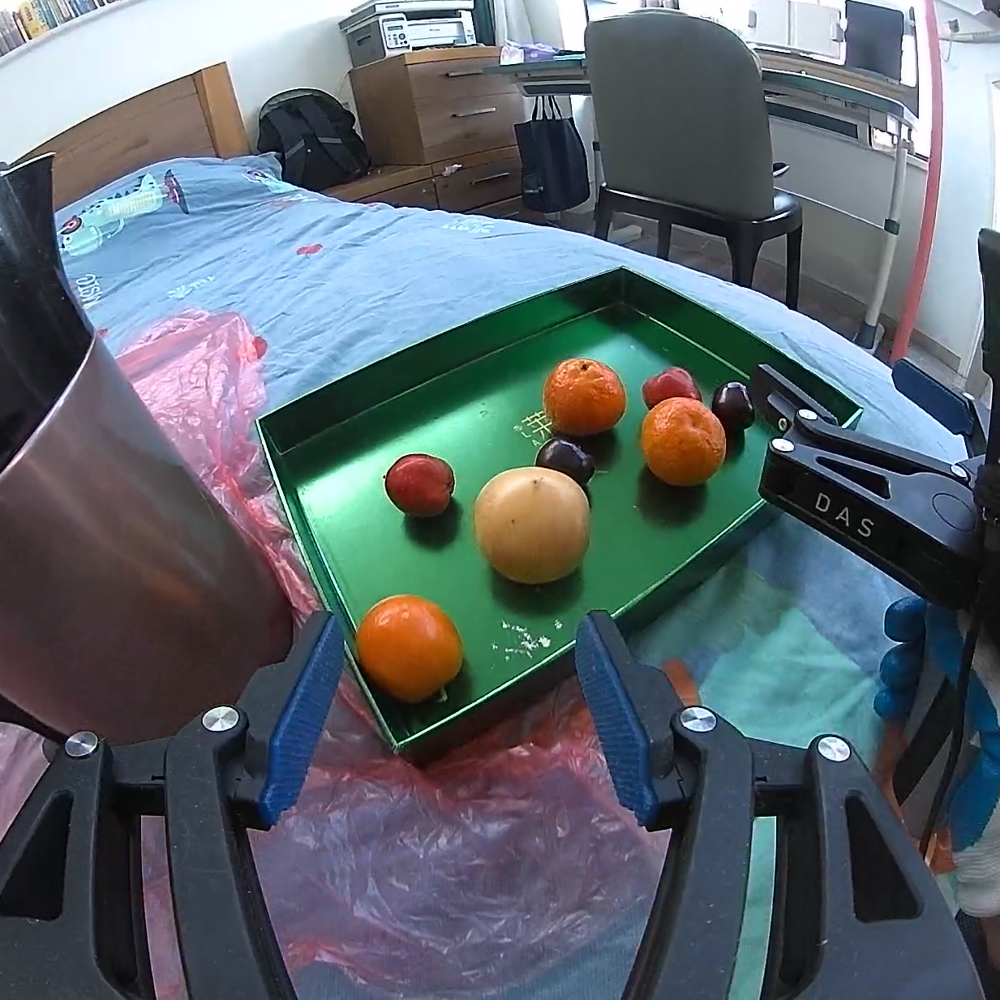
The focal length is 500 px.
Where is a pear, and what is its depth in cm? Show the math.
Position in the image: (532, 524)
Endpoints: (531, 466), (531, 585)
Size in the image = 585 - 466 = 119 px
Actual size ≈ 5.0 cm
Depth = focal length × actual size / size in the image = 500 × 5.0 / 119 = 21.0 cm
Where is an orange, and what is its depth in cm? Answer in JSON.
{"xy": [409, 648], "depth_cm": 17.5}
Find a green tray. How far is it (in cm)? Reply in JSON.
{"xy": [324, 514], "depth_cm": 27.0}
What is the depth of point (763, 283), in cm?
138.7
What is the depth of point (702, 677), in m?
0.173
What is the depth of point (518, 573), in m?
0.206
